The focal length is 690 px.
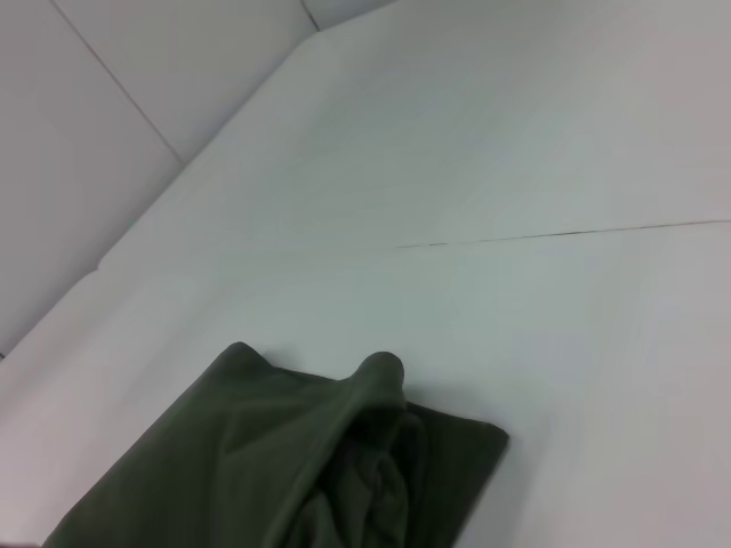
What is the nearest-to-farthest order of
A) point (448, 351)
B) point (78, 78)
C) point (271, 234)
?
point (448, 351), point (271, 234), point (78, 78)

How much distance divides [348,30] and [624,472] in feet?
3.237

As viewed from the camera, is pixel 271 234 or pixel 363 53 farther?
pixel 363 53

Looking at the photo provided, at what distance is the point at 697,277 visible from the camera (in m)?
0.384

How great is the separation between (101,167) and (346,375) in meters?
0.674

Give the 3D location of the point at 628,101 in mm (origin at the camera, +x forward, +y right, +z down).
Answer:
(554, 203, -139)

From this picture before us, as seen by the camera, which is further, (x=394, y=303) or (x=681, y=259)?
(x=394, y=303)

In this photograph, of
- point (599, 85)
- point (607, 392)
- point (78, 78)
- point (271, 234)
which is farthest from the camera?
point (78, 78)

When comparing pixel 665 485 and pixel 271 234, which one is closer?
pixel 665 485

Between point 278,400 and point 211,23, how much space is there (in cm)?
84.9

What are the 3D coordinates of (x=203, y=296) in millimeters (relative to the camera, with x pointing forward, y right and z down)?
(702, -170, 20)

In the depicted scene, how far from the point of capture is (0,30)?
896mm

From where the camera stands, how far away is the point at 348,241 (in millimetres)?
626

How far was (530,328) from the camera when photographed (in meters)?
0.422

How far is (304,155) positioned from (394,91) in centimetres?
13.5

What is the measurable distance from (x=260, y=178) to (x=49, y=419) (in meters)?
0.368

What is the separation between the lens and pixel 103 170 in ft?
3.284

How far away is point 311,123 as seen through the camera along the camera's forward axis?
3.021ft

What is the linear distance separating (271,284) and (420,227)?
0.157 meters

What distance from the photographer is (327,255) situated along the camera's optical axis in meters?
0.630

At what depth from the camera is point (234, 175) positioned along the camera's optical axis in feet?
3.060

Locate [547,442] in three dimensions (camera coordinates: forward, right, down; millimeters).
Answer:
(354, 89, 85)

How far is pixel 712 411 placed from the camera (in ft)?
1.056
